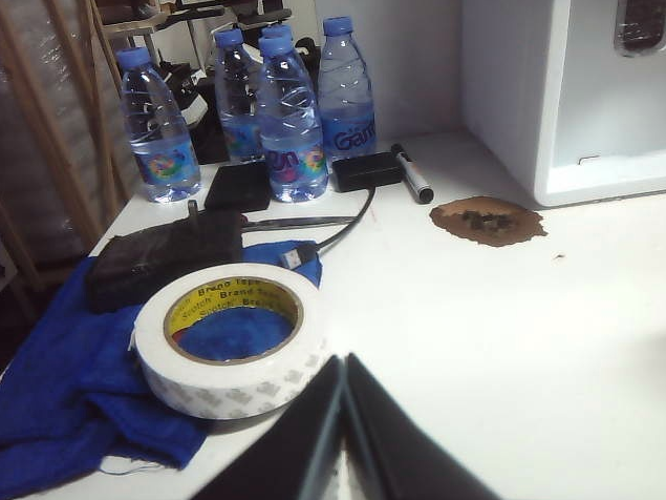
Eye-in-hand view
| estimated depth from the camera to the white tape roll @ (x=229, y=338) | 12.2 inches |
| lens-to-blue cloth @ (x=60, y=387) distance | 12.1 inches |
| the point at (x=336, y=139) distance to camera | 22.2 inches |
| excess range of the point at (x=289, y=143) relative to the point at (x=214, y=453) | 8.1 inches |
